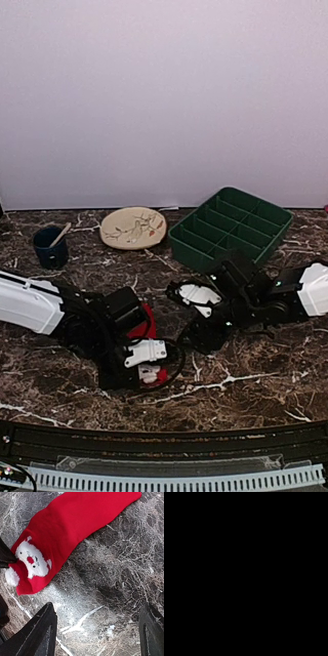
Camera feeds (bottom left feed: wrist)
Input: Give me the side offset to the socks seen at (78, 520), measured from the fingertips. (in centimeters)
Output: Approximately 2.6 centimetres to the left.
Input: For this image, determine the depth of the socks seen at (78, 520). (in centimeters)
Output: That's 15.5 centimetres.
